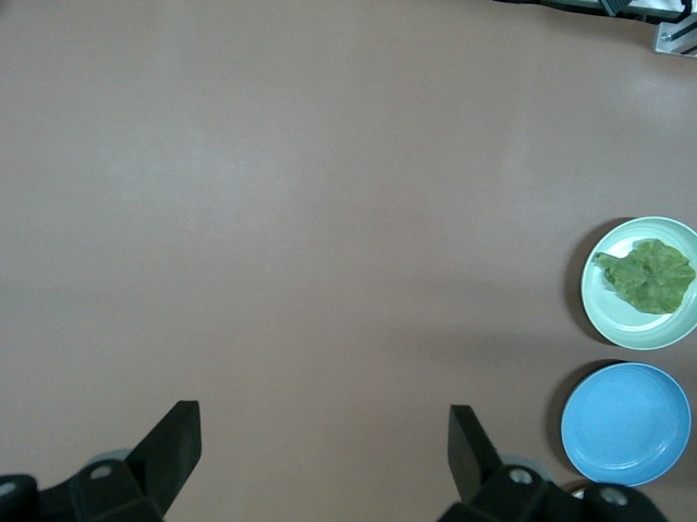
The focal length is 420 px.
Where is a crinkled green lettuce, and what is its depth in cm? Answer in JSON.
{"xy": [651, 277], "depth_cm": 62.2}
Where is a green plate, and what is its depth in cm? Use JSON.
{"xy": [633, 328], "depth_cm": 63.5}
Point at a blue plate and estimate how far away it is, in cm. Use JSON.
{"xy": [625, 418], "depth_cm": 64.7}
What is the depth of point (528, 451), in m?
0.652
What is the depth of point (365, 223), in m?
0.619
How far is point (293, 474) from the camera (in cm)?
64.4
